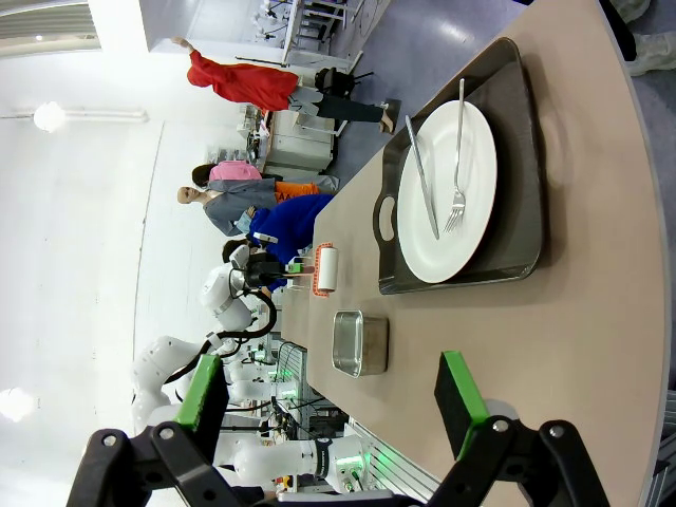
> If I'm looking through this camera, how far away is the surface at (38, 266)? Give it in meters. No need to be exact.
It's roughly 3.99 m from the lens.
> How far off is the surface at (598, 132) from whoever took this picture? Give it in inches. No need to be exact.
The surface at (598, 132) sits about 11 in away.
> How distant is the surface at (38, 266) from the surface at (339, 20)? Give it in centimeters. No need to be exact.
~553 cm
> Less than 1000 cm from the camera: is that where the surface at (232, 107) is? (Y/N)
Y
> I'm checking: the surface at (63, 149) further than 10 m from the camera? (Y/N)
N
